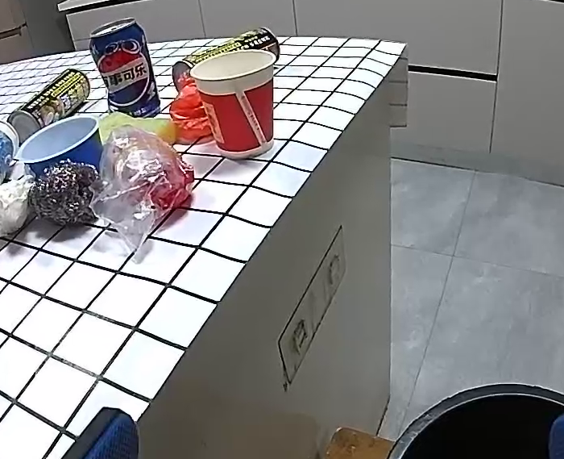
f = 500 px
The camera sees the surface at (342, 343) at a depth of 0.7 m.
The surface at (359, 251) has a depth from the camera of 0.7 m.
Between the surface at (520, 340) and the surface at (440, 42), the greater distance from the camera belongs to the surface at (440, 42).
Seen from the camera, the surface at (205, 267) lies at a depth of 0.3 m.
